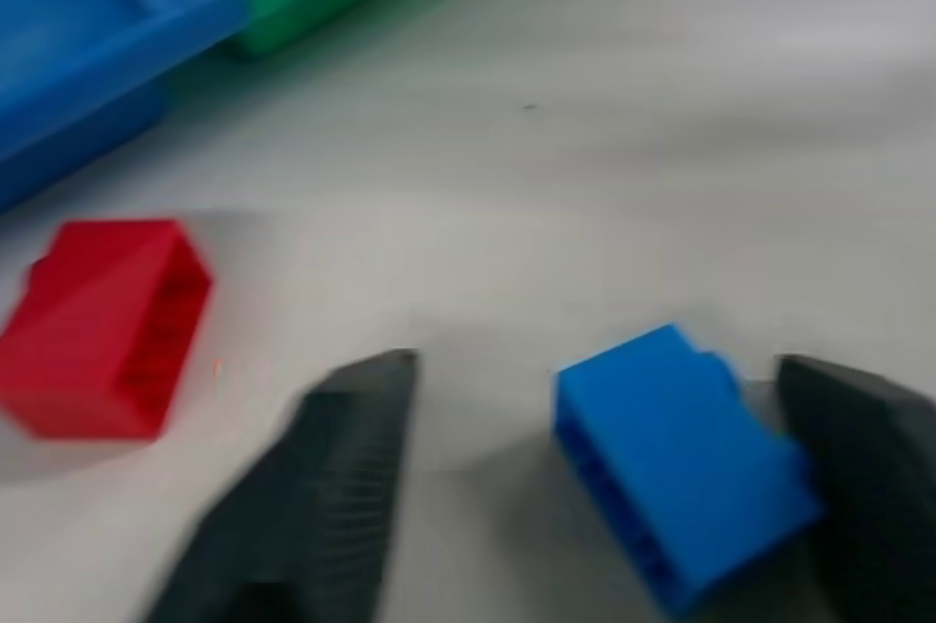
Would you mind estimating how wide the block is, in mm?

25 mm

Give the depth of the block relative to the camera. Answer in mm.

88 mm

